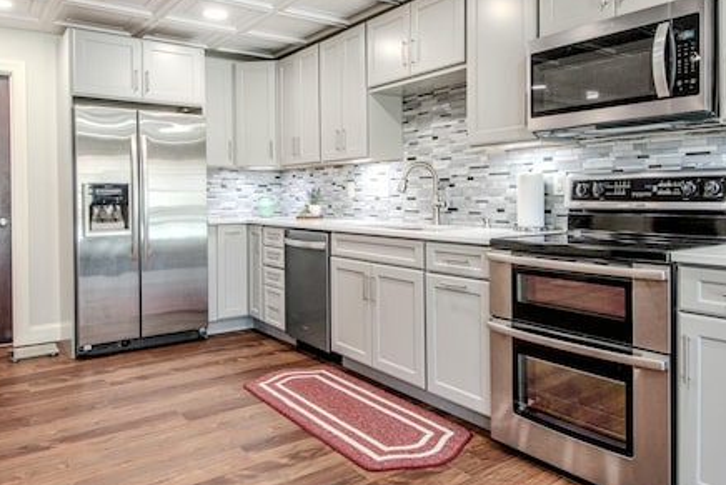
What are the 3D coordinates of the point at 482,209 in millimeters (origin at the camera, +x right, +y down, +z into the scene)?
(733, -211, 3595)

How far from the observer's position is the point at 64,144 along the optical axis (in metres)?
4.18

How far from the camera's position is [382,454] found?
8.56 ft

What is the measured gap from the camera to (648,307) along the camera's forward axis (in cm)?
205

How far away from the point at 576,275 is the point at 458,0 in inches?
69.4

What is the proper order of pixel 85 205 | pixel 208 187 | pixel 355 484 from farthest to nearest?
1. pixel 208 187
2. pixel 85 205
3. pixel 355 484

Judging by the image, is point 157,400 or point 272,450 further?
point 157,400

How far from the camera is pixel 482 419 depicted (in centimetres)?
287

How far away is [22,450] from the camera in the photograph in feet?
8.83

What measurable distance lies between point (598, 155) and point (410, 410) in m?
1.61

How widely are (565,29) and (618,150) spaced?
0.64m

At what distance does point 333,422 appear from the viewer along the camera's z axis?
9.69 ft

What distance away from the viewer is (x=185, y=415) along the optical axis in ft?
10.1

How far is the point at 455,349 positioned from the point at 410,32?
1.93 m

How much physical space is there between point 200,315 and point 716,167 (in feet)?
11.9

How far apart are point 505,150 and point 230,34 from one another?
2.34 m

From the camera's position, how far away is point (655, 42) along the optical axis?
2246 mm

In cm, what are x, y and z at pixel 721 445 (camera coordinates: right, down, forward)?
(115, 65, 194)

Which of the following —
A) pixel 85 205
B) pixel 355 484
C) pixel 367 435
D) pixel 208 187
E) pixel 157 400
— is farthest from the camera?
pixel 208 187

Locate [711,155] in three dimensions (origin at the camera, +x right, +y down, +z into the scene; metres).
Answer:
(1.48, -0.37, 2.46)

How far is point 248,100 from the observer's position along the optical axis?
16.3ft

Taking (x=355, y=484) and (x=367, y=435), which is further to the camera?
(x=367, y=435)

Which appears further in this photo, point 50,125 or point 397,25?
point 50,125
